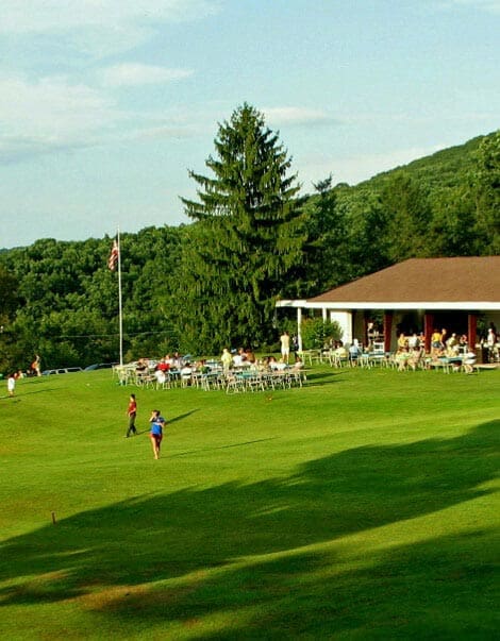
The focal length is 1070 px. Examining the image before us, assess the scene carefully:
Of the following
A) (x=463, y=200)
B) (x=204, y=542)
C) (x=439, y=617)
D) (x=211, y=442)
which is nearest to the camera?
(x=439, y=617)

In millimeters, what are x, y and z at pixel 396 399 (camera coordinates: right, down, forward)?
(4523, 2434, 33125)

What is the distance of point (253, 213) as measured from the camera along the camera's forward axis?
61.5 m

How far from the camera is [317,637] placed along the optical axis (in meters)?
10.3

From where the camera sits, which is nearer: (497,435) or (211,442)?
(497,435)

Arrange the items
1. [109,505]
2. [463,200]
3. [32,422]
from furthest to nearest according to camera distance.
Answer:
1. [463,200]
2. [32,422]
3. [109,505]

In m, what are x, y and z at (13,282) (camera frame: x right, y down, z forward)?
(-16.43, -2.66, 74.38)

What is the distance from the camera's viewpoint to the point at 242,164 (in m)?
62.4

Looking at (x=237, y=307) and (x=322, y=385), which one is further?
(x=237, y=307)

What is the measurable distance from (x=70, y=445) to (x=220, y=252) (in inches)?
1183

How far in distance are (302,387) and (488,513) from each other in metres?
21.5

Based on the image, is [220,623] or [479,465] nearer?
[220,623]

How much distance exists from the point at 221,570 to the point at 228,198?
4914 cm

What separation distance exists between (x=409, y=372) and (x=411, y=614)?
1181 inches

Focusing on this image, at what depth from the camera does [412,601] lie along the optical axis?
11.2 meters

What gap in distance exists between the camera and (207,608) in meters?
11.8

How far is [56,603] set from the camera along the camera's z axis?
41.8ft

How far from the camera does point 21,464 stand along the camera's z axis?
27734mm

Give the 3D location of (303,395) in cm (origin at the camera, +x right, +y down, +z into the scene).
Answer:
(178, 250, 3544)

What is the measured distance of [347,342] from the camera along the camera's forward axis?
48.7 metres

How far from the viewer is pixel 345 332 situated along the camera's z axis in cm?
4916

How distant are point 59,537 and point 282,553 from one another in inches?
182

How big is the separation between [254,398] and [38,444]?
297 inches
